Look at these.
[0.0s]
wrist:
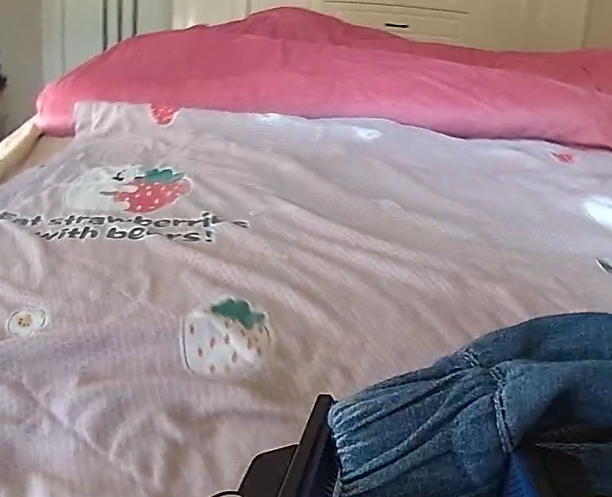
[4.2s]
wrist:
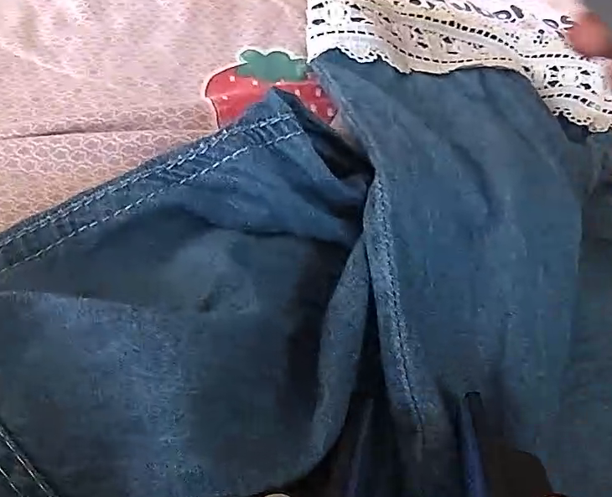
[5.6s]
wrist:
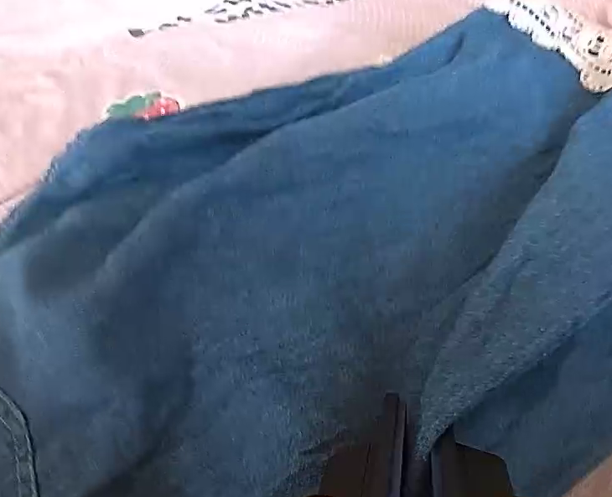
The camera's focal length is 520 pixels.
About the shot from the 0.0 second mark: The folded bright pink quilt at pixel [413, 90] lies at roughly 30.2 inches from the camera.
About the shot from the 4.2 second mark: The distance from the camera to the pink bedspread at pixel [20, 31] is 7.5 inches.
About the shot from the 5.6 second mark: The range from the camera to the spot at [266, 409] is 5.0 inches.
